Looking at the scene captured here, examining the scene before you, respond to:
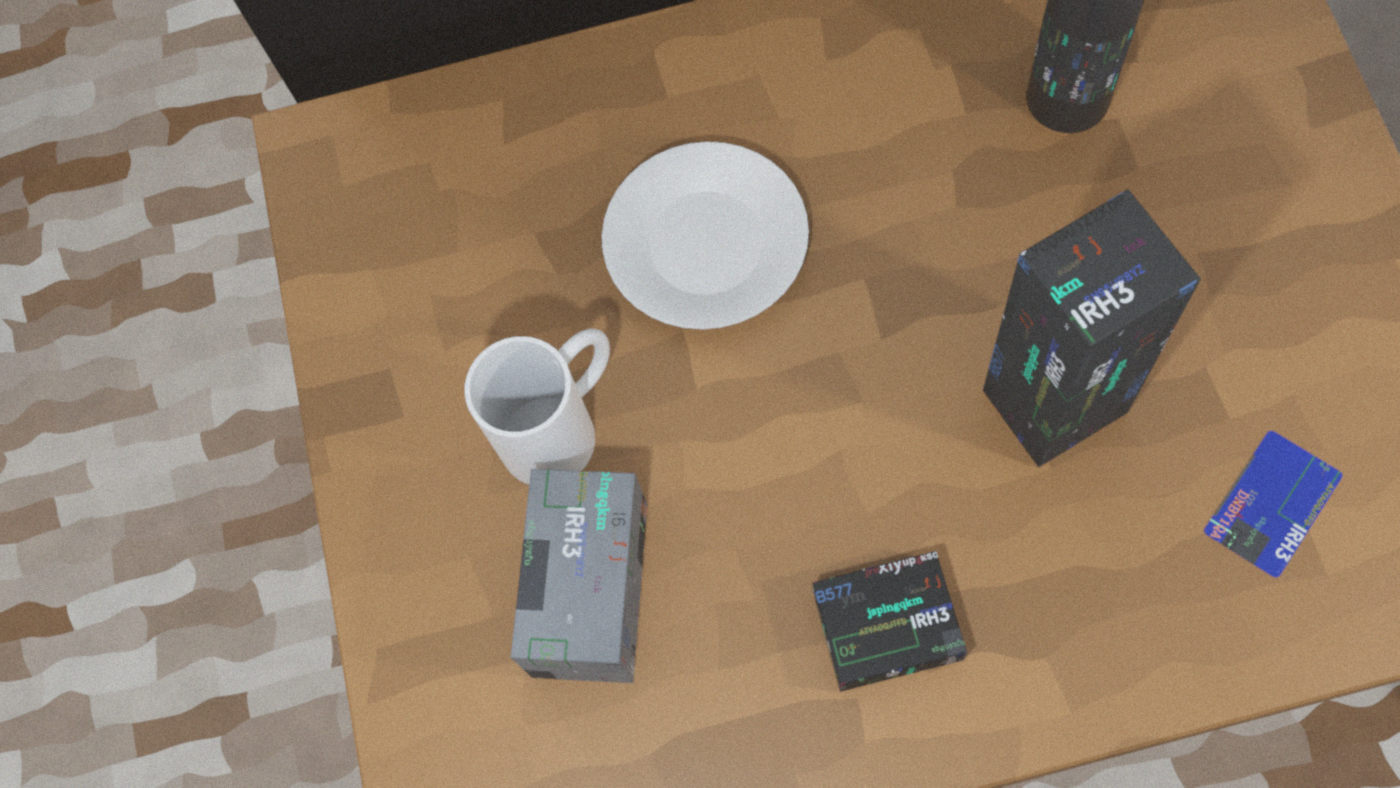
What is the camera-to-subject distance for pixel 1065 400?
0.90 m

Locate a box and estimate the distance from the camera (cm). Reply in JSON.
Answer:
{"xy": [888, 621], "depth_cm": 96.4}

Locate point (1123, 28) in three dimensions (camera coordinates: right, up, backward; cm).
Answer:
(27.1, 23.4, -98.4)

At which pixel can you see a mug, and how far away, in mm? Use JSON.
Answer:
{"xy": [530, 397], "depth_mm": 1053}

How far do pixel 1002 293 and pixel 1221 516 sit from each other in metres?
0.21

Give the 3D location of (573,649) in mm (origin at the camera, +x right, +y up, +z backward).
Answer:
(-76, -154, -926)

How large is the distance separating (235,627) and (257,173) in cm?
58.9

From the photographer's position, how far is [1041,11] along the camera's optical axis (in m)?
1.14

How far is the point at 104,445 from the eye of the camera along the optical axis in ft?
6.09

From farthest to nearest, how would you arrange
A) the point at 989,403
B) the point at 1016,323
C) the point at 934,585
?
the point at 989,403, the point at 934,585, the point at 1016,323

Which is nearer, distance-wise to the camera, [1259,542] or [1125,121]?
[1259,542]

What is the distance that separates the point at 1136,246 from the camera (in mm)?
832

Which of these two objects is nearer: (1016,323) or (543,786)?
(1016,323)

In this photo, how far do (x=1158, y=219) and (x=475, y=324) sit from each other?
0.48 meters

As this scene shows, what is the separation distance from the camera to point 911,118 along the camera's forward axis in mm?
1116

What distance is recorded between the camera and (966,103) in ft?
3.66

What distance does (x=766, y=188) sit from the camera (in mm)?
1091

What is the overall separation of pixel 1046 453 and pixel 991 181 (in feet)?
0.71

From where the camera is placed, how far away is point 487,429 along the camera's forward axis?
0.94 meters
